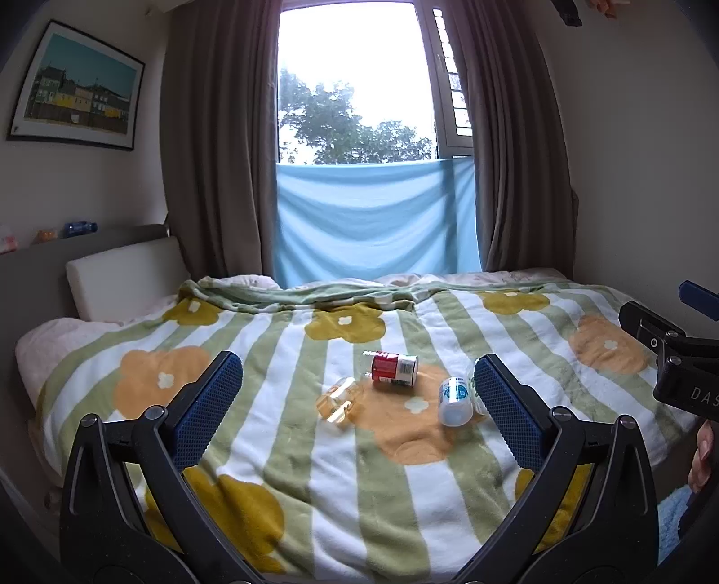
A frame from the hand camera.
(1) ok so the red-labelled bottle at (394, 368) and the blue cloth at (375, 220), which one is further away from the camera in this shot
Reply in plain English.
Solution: From the camera's viewpoint, the farther of the red-labelled bottle at (394, 368) and the blue cloth at (375, 220) is the blue cloth.
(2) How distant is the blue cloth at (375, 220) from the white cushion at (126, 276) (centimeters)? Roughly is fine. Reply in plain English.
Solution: The white cushion at (126, 276) and the blue cloth at (375, 220) sit about 118 cm from each other.
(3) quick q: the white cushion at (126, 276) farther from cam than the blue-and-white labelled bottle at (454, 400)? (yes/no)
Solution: Yes.
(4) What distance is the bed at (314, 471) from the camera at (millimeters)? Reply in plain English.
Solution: From the lens, the bed at (314, 471) is about 330 mm away.
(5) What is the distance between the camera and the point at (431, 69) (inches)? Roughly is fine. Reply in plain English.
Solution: The point at (431, 69) lies at roughly 47 in from the camera.
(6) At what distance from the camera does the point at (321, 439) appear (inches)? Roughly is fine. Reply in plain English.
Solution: In this image, the depth of the point at (321, 439) is roughly 16 in.
